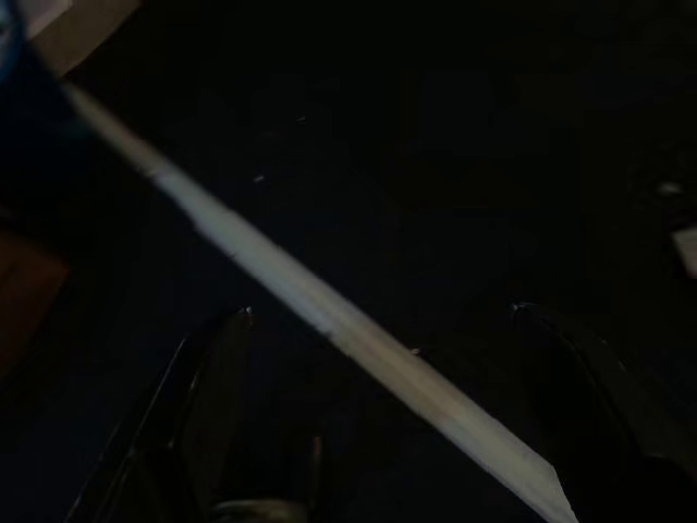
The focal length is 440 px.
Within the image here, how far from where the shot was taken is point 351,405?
0.66 metres

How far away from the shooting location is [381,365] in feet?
2.22

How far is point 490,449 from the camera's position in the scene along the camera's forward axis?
61.1 centimetres

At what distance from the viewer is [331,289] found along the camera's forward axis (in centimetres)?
72.3

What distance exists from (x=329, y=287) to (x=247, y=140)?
34.9 cm

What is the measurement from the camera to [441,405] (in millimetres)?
643

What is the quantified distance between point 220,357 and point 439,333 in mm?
622

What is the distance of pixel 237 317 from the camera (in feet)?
0.33

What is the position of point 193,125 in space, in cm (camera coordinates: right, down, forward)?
(-31.2, -26.2, 88.4)

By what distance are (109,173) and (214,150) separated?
22.2 cm

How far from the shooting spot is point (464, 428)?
625mm

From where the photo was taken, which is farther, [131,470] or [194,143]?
[194,143]

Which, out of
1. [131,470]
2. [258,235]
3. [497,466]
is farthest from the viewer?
[258,235]

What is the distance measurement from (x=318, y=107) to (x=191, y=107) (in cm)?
26.5

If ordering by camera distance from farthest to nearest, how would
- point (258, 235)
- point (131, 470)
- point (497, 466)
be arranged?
point (258, 235) > point (497, 466) > point (131, 470)

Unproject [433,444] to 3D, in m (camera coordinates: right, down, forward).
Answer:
(0.121, 0.266, 0.623)

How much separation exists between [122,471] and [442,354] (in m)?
0.64

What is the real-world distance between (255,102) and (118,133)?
290mm

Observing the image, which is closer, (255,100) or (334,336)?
(334,336)

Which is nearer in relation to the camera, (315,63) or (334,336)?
(334,336)

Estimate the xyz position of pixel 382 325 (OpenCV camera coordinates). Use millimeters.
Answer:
(53, 108, 693)

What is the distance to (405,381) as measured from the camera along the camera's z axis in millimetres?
665

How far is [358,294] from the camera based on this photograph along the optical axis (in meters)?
0.72
